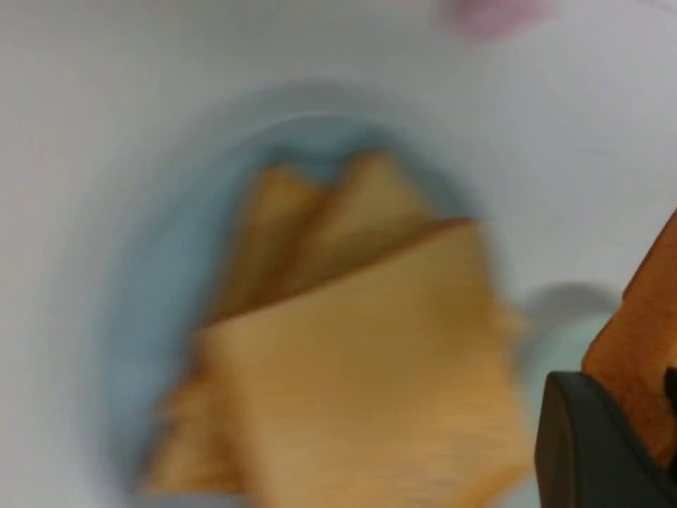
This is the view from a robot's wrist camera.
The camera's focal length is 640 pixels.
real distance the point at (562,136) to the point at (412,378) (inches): 9.0
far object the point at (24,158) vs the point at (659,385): point at (24,158)
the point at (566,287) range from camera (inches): 14.5
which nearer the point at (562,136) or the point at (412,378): point at (412,378)
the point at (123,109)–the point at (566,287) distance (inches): 10.2
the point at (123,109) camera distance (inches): 9.2
